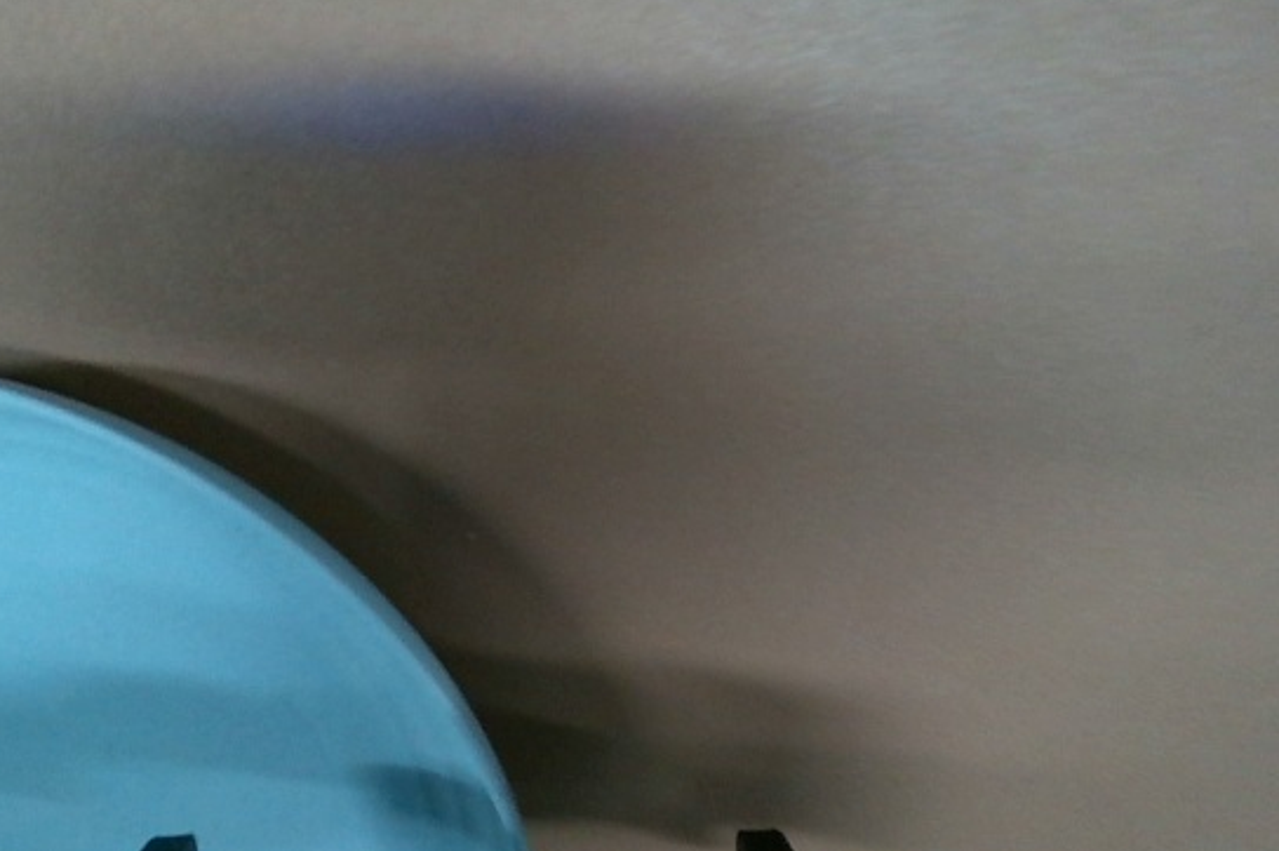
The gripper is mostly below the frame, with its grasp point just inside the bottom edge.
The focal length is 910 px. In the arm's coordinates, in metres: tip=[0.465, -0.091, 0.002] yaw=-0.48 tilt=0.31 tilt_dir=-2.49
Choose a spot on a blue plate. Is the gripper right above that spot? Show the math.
Blue plate: pixel (78, 748)
Where the gripper would land: (472, 844)
Offset right in the image: about -0.076 m
Offset up in the image: about 0.012 m
Image right, in the arm's axes = (cos(yaw), sin(yaw)) = (cos(-0.48), sin(-0.48)) = (0.887, -0.462)
Image up, in the arm's axes = (-sin(yaw), cos(yaw)) = (0.462, 0.887)
Move = offset right * image right + offset up * image up = -0.076 * (0.887, -0.462) + 0.012 * (0.462, 0.887) = (-0.062, 0.046) m
Target = tip + move = (0.465, -0.091) + (-0.062, 0.046) = (0.403, -0.045) m
Length of the move = sqrt((-0.062)^2 + 0.046^2) = 0.077 m
Lined up (within 0.02 m)? 0.077 >= 0.02, so no
